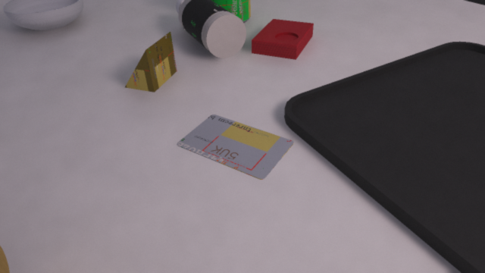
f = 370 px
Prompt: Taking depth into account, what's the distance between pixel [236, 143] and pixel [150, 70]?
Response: 13.0cm

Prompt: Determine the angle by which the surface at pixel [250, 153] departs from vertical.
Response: 90 deg

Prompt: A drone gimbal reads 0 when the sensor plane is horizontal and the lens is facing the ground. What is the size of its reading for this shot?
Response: 53 deg

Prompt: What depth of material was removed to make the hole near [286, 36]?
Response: 0.3cm

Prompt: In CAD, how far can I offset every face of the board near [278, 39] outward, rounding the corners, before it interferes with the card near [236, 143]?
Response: 14.0cm

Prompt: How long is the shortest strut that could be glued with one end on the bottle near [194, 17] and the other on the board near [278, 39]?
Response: 0.7cm

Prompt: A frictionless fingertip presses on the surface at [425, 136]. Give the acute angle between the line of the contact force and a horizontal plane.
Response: 90 deg

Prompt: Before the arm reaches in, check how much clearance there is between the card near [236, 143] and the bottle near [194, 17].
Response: 11.6cm

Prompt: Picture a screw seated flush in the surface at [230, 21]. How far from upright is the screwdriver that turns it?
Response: 90 deg

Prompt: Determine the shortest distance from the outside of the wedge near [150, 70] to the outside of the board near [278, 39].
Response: 9.7cm

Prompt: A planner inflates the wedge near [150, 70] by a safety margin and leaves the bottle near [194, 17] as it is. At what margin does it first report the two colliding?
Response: 4.0cm

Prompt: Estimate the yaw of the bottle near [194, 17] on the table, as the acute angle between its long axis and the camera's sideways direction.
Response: 62 deg

